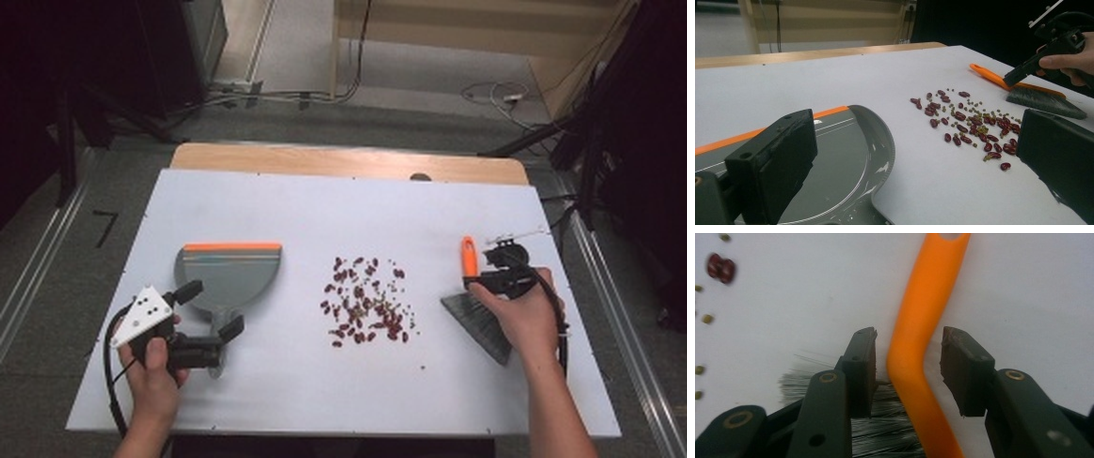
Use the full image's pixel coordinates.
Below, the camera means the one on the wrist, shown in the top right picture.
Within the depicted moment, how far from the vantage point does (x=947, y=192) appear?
0.191 metres

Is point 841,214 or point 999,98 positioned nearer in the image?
point 841,214

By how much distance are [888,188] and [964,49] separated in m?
0.612

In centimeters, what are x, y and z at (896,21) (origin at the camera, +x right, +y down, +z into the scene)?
(2.8, -76.3, 170.0)

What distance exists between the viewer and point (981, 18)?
3.079 feet

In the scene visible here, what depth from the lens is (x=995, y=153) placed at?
24.6cm

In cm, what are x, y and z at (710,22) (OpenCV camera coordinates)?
(-219.6, -107.3, 243.2)

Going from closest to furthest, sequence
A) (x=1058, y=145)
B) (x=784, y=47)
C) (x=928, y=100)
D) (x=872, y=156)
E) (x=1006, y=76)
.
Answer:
(x=1058, y=145), (x=872, y=156), (x=928, y=100), (x=1006, y=76), (x=784, y=47)

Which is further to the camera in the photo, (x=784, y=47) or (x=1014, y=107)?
(x=784, y=47)

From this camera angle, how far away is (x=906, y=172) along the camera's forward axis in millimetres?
203

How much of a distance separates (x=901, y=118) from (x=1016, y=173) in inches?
5.92

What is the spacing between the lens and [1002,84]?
43.7 centimetres

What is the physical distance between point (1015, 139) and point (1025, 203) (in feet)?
0.366

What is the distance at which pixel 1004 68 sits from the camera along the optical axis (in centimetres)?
56.2

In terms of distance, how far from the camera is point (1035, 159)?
82 millimetres

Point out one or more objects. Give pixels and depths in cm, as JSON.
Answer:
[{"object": "pan", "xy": [837, 154], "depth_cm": 20.6}, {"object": "beans", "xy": [972, 126], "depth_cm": 28.8}]

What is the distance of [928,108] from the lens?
1.016ft

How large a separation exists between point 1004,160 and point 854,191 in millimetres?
181
